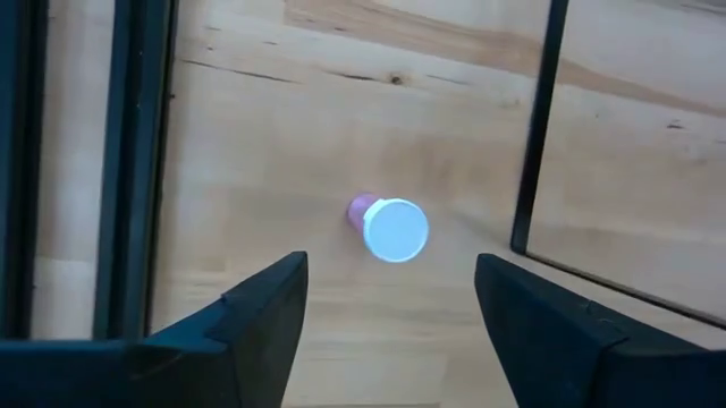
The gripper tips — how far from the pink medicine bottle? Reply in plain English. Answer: The pink medicine bottle is 1.7in away.
